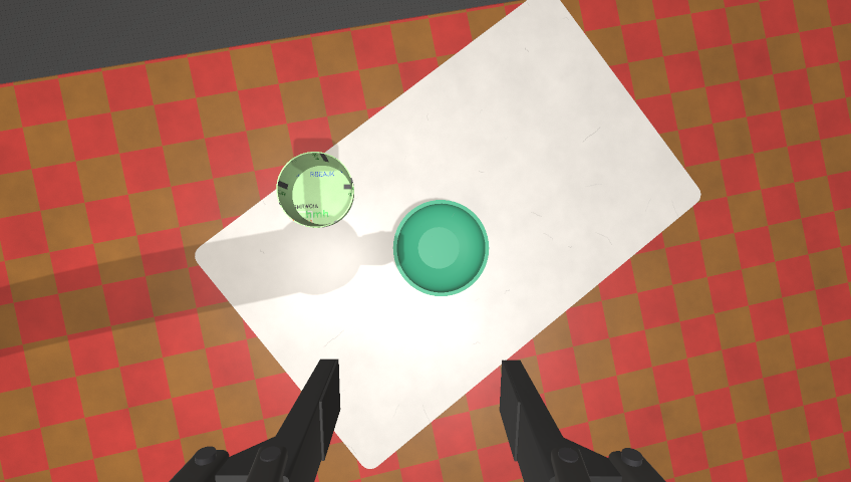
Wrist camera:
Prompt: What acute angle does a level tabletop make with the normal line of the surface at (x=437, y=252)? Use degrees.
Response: Roughly 90 degrees.

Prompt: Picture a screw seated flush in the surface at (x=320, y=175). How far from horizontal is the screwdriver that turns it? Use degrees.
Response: Roughly 90 degrees.

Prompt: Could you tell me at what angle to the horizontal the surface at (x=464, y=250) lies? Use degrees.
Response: Roughly 22 degrees.

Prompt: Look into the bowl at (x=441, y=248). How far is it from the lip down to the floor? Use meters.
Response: Roughly 0.026 metres.

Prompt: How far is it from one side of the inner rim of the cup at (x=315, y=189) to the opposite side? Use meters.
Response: Roughly 0.074 metres.

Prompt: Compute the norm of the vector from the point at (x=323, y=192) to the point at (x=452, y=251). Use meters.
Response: Roughly 0.159 metres.

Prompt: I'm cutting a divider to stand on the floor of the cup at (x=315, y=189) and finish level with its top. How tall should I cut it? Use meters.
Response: Roughly 0.047 metres.

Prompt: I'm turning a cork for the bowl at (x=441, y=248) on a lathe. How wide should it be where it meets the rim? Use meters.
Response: Roughly 0.097 metres.

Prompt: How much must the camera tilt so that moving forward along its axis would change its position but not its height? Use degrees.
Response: Roughly 85 degrees.

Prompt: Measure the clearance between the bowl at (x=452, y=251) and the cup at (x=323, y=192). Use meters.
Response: Roughly 0.054 metres.

